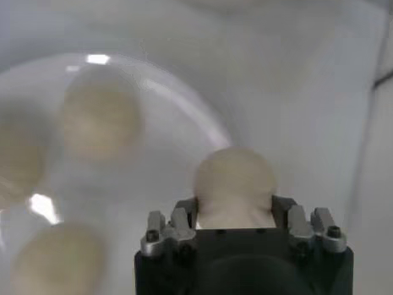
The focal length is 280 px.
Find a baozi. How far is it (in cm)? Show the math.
Pixel: (234, 188)
Edges: (194, 189), (275, 186)
Size in the image = √((275 - 194)² + (189 - 186)²) = 81 px
Actual size ≈ 6.7 cm
Distance = focal length · actual size / size in the image = 280 · 6.7 / 81 = 23.2 cm
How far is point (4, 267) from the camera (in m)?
0.291
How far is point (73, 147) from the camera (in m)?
0.316
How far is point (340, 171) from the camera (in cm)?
42.2
